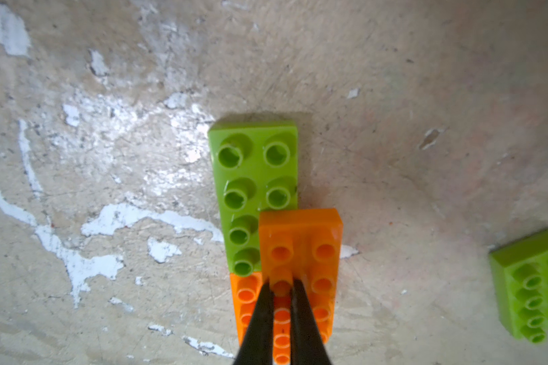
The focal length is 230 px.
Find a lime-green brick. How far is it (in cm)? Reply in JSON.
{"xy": [253, 150], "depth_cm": 8.0}
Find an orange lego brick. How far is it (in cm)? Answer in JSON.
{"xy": [247, 286], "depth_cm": 10.1}
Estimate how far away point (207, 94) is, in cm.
8.3
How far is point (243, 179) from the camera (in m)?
0.08
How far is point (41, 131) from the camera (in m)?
0.09
